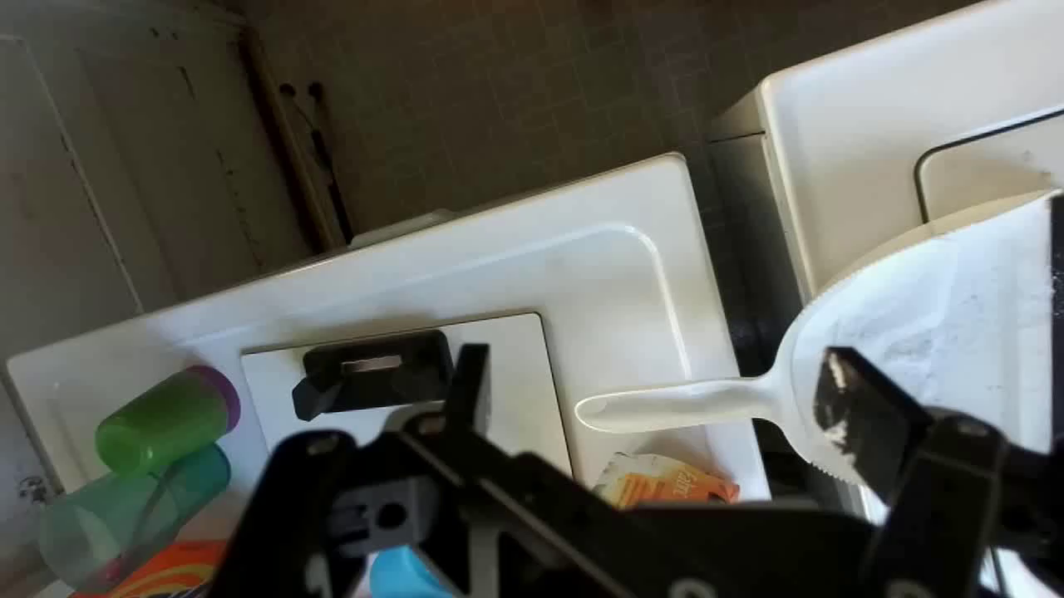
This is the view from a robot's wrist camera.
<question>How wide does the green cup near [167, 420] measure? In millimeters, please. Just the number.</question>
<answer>70</answer>
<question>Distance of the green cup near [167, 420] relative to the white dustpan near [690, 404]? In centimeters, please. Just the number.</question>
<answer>45.5</answer>
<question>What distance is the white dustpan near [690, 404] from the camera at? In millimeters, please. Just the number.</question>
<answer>431</answer>
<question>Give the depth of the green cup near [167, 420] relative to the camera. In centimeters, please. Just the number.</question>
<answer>54.7</answer>
